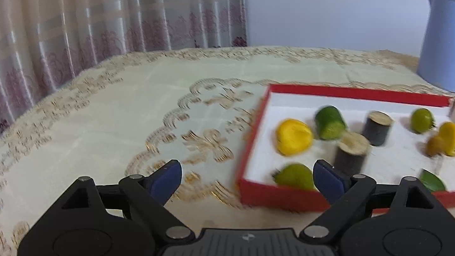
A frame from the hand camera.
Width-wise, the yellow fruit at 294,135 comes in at 4.2 cm.
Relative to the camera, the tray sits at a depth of 22.7 cm.
